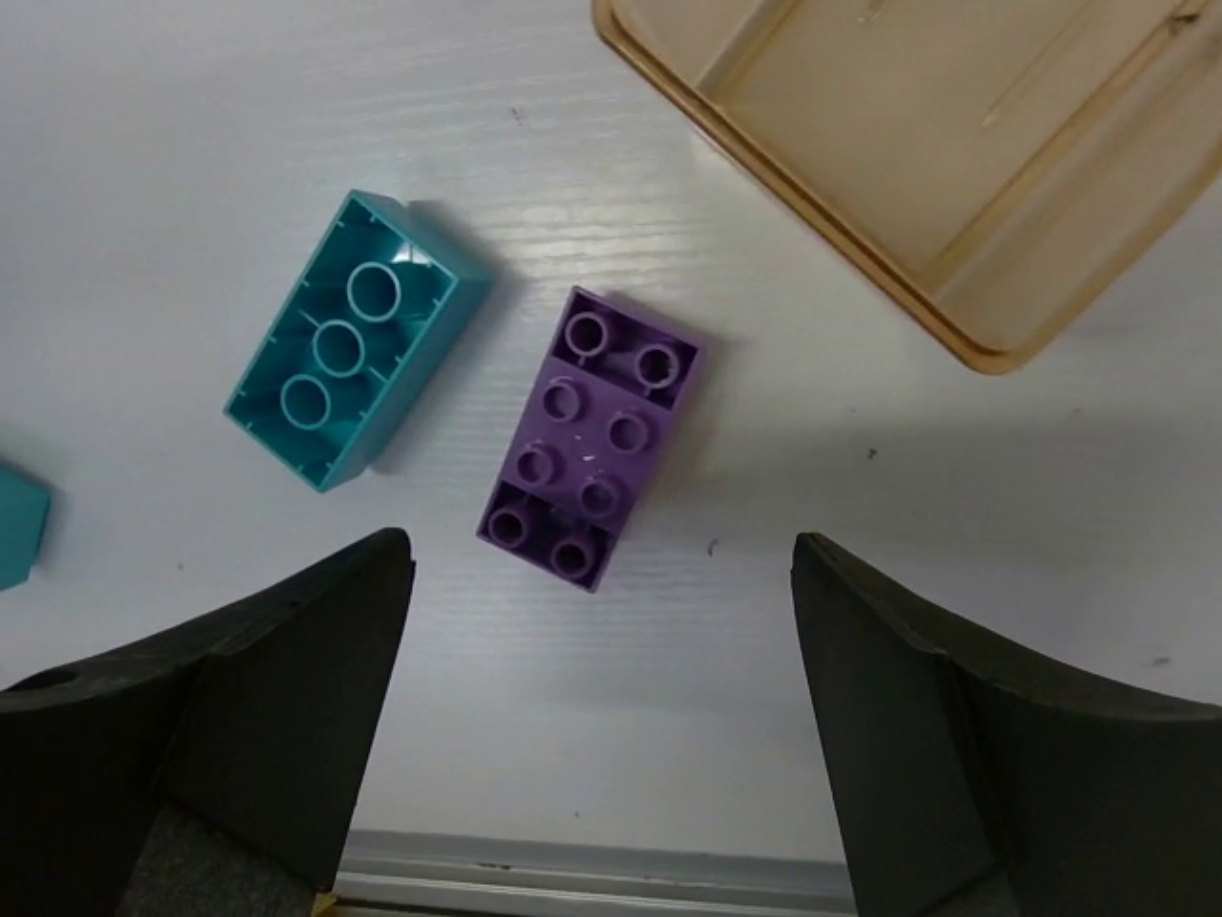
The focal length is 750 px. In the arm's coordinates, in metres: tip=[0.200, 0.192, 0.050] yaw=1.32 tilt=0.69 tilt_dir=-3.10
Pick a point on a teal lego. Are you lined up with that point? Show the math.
Teal lego: at (358, 339)
Where the gripper would land, going straight down: (623, 519)
Error right in the picture ≈ -0.061 m
Error up in the picture ≈ 0.039 m
Picture right, in the arm's axes = (cos(yaw), sin(yaw)) = (cos(1.32), sin(1.32)) = (0.248, 0.969)
Picture up, in the arm's axes = (-sin(yaw), cos(yaw)) = (-0.969, 0.248)
Move = error right × picture right + error up × picture up = -0.061 × (0.248, 0.969) + 0.039 × (-0.969, 0.248) = (-0.053, -0.049) m
Target = tip + move = (0.200, 0.192) + (-0.053, -0.049) = (0.147, 0.143) m
Distance to move = √((-0.053)² + (-0.049)²) = 0.072 m
Lined up (within 0.02 m)? 0.072 ≥ 0.02, so no
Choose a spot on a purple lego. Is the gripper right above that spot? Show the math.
Purple lego: at (594, 440)
Where the gripper would land, going straight down: (623, 519)
Error right in the picture ≈ -0.007 m
Error up in the picture ≈ 0.018 m
Picture right, in the arm's axes = (cos(yaw), sin(yaw)) = (cos(1.32), sin(1.32)) = (0.248, 0.969)
Picture up, in the arm's axes = (-sin(yaw), cos(yaw)) = (-0.969, 0.248)
Move = error right × picture right + error up × picture up = -0.007 × (0.248, 0.969) + 0.018 × (-0.969, 0.248) = (-0.019, -0.002) m
Target = tip + move = (0.200, 0.192) + (-0.019, -0.002) = (0.181, 0.190) m
Distance to move = √((-0.019)² + (-0.002)²) = 0.019 m
Lined up (within 0.02 m)? 0.019 < 0.02, so yes
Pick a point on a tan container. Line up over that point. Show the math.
Tan container: at (917, 134)
Where the gripper would land, going straight down: (623, 519)
Error right in the picture ≈ 0.058 m
Error up in the picture ≈ 0.082 m
Picture right, in the arm's axes = (cos(yaw), sin(yaw)) = (cos(1.32), sin(1.32)) = (0.248, 0.969)
Picture up, in the arm's axes = (-sin(yaw), cos(yaw)) = (-0.969, 0.248)
Move = error right × picture right + error up × picture up = 0.058 × (0.248, 0.969) + 0.082 × (-0.969, 0.248) = (-0.065, 0.077) m
Target = tip + move = (0.200, 0.192) + (-0.065, 0.077) = (0.135, 0.269) m
Distance to move = √((-0.065)² + 0.077²) = 0.101 m
Lined up to begin with (within 0.02 m)? 0.101 ≥ 0.02, so no
